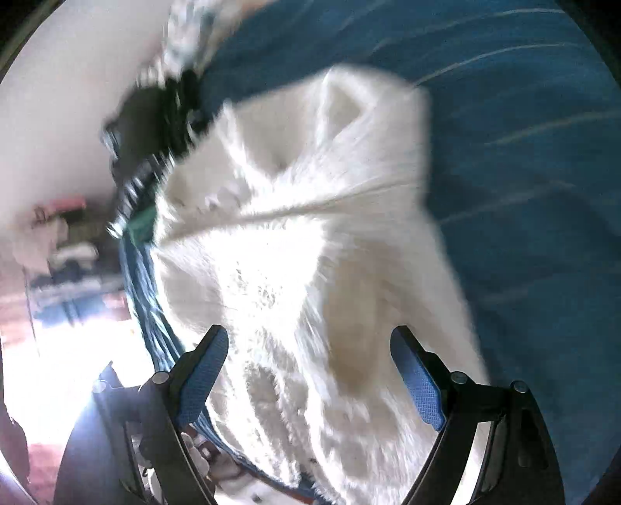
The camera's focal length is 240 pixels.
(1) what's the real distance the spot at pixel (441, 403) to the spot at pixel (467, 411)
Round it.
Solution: 1 cm
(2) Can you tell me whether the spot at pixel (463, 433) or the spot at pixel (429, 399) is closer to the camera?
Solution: the spot at pixel (463, 433)
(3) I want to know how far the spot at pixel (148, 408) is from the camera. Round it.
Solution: 5 cm
